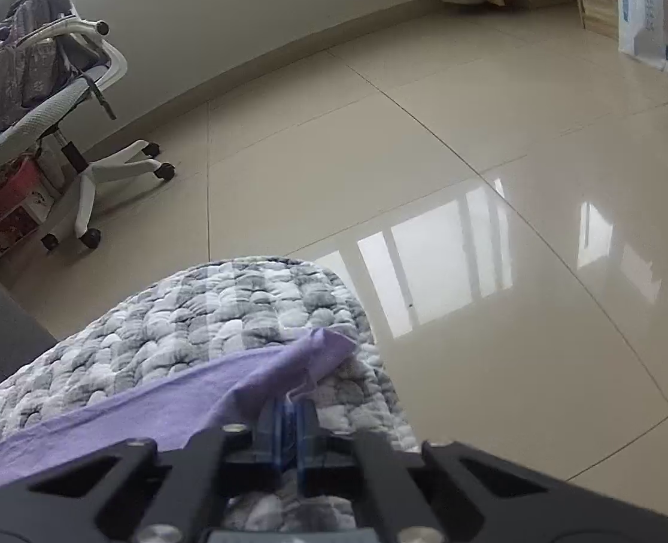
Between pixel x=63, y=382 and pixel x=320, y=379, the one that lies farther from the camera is pixel x=63, y=382.
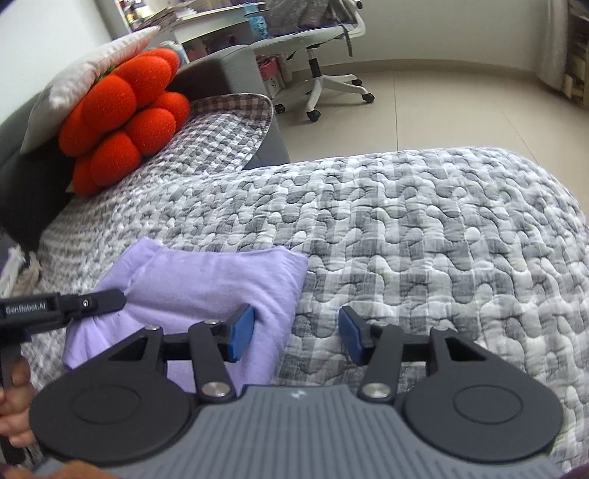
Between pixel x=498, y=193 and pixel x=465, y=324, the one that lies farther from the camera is pixel x=498, y=193.
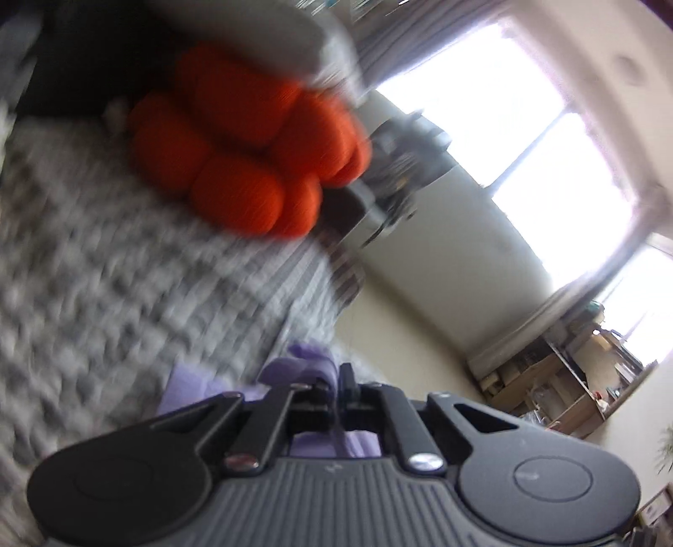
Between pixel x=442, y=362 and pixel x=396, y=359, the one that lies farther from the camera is pixel x=442, y=362.
